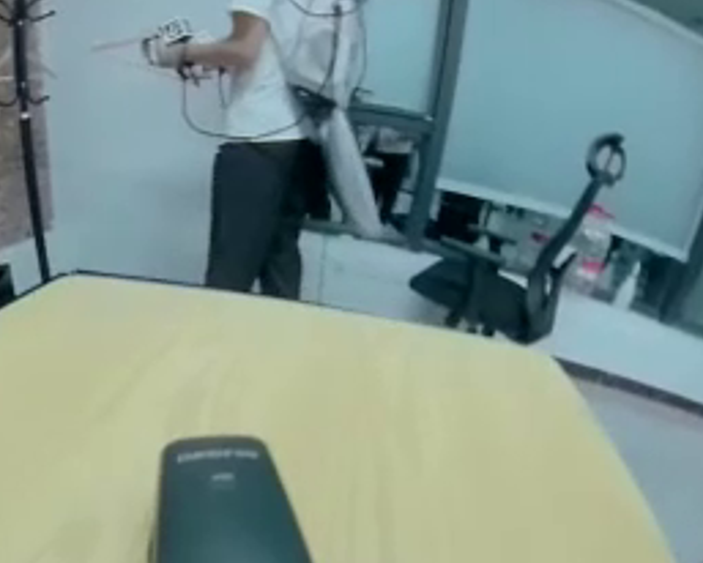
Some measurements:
How much further from the camera does pixel column 190, row 266 appear to be than pixel column 354, row 433?
1) 4.0 m
2) 2.0 m
2
Compute the depth difference, pixel column 135, row 222 minus pixel column 269, row 72.
1) 0.9 m
2) 0.4 m
3) 0.6 m
1
What's farther from the viewpoint: pixel column 389, row 277 or pixel column 471, row 359?
1) pixel column 389, row 277
2) pixel column 471, row 359
1
Pixel column 422, row 310 is how far from the camera?
1) 1.3 m
2) 2.4 m
2
What is the distance between pixel column 422, row 310 and pixel column 135, row 222, measured point to point?
1) 1.7 m
2) 2.6 m
3) 1.1 m
1
